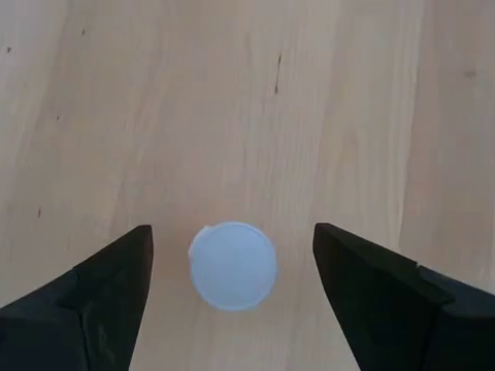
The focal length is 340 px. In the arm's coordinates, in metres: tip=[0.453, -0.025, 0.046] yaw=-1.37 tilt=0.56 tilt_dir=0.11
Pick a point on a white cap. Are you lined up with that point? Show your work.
White cap: at (232, 265)
Where the gripper would land: (242, 242)
Gap right in the image ≈ -0.003 m
Gap up in the image ≈ -0.006 m
Image right, in the arm's axes = (cos(yaw), sin(yaw)) = (cos(-1.37), sin(-1.37)) = (0.199, -0.980)
Image up, in the arm's axes = (-sin(yaw), cos(yaw)) = (0.980, 0.199)
Move = gap right × image right + gap up × image up = -0.003 × (0.199, -0.980) + (-0.006) × (0.980, 0.199) = (-0.006, 0.002) m
Goal = tip + move = (0.453, -0.025) + (-0.006, 0.002) = (0.447, -0.023) m
Distance to move = √((-0.006)² + 0.002²) = 0.006 m
Lined up (within 0.02 m)? 0.006 < 0.02, so yes
